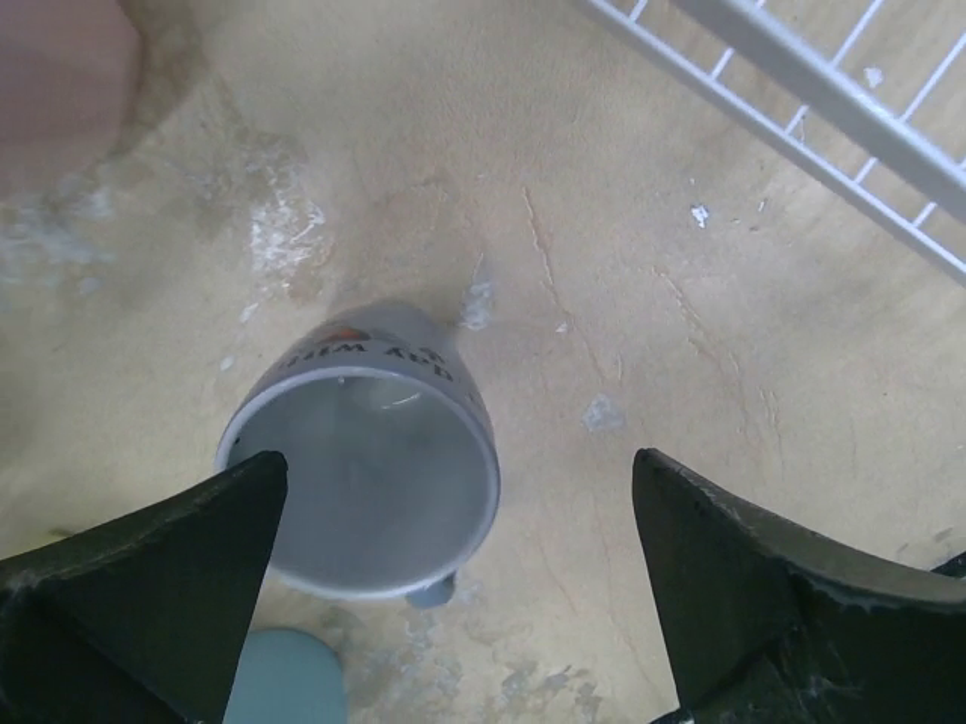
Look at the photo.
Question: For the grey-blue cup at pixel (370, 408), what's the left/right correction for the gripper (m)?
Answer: Left: 0.036 m

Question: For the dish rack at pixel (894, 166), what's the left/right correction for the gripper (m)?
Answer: Right: 0.155 m

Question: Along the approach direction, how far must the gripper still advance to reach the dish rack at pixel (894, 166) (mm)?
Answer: Around 112 mm

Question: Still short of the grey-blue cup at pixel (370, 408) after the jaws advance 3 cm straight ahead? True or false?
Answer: True

